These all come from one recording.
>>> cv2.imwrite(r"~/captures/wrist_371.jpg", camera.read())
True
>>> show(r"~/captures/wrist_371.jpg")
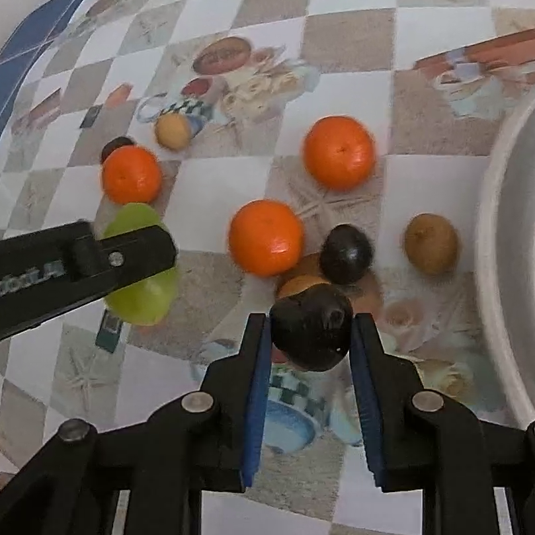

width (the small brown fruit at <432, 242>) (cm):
2.5
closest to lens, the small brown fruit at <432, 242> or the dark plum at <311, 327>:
dark plum
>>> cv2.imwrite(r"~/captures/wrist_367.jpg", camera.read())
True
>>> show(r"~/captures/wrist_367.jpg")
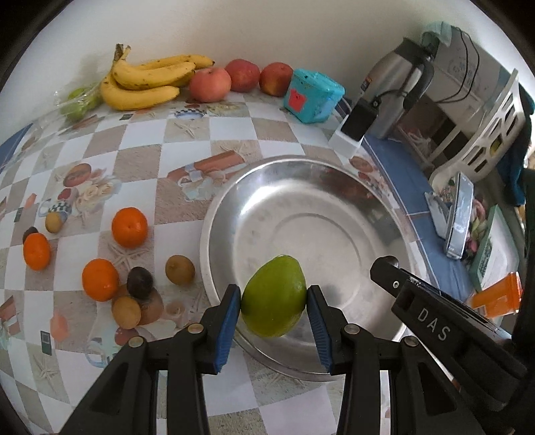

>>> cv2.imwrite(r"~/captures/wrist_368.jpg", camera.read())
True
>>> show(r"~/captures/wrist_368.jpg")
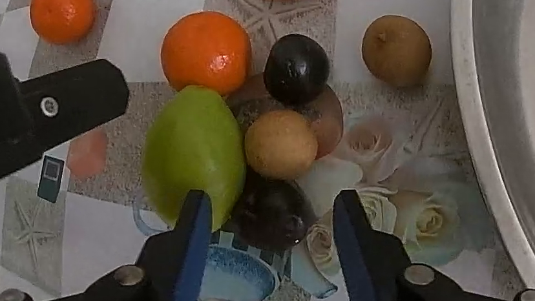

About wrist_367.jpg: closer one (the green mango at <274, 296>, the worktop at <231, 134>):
green mango
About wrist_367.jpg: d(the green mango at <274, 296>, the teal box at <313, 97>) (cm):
31.9
